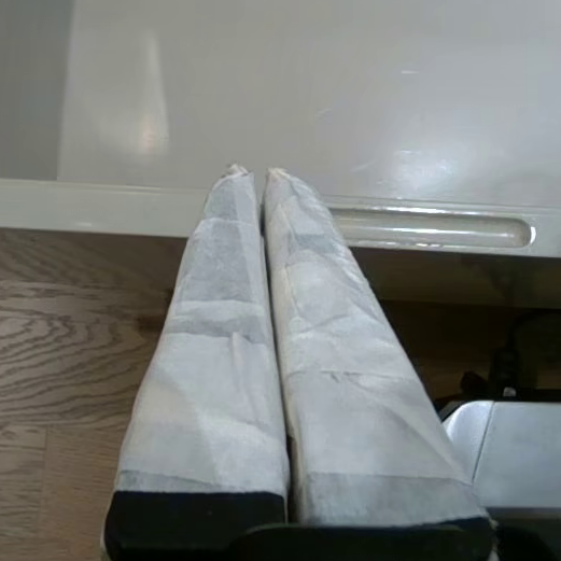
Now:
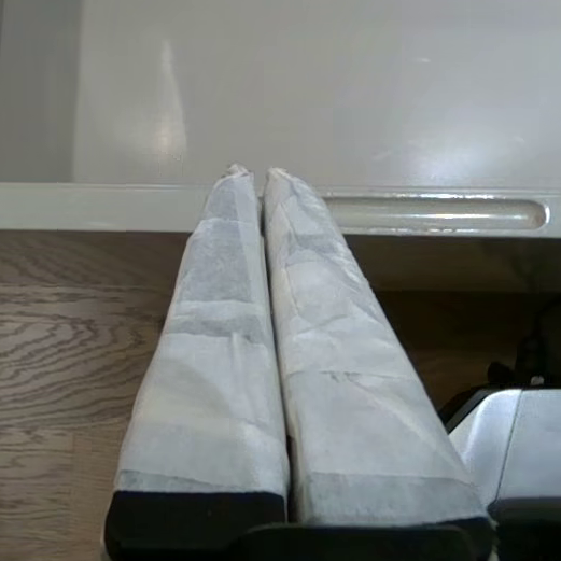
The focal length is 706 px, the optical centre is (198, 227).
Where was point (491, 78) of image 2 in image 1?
[478, 92]
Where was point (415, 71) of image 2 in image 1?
[403, 82]
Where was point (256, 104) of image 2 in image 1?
[245, 108]
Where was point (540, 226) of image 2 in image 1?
[524, 245]
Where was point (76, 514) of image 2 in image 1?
[45, 511]
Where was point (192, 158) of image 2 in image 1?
[178, 159]
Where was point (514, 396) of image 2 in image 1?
[486, 407]
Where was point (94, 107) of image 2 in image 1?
[81, 103]
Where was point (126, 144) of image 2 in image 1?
[112, 142]
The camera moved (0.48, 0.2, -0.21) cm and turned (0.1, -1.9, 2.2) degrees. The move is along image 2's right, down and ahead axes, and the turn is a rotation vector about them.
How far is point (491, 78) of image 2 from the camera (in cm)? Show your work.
Same point in image 1: (478, 92)
Lens distortion: small
Corrected for the turn = (478, 92) rotated by (-0.1, 1.9, -2.2) degrees = (500, 80)
Shift in x = 500 - 491 = 9 px, too small to triangulate
Estimated depth ≈ 51.9 cm
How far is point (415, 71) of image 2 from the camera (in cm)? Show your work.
Same point in image 1: (403, 82)
Lens distortion: small
Corrected for the turn = (403, 82) rotated by (-0.1, 1.9, -2.2) degrees = (423, 74)
Shift in x = 423 - 415 = 8 px, too small to triangulate
Estimated depth ≈ 52.3 cm
